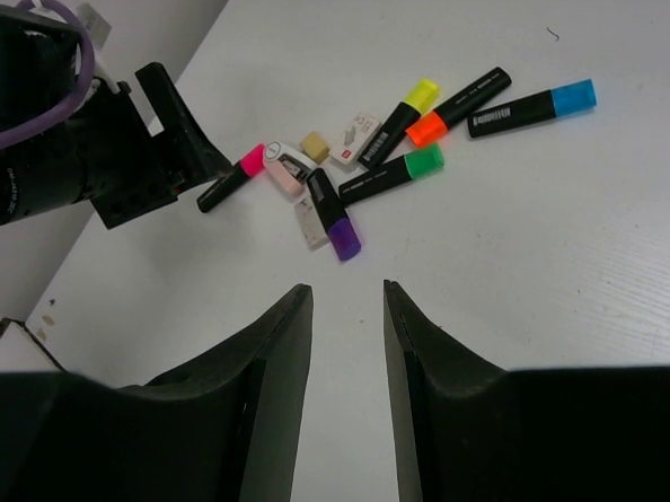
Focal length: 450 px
TCP approach distance the blue-capped marker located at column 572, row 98: 9 inches
the blue-capped marker lateral side vs the fingertips: right
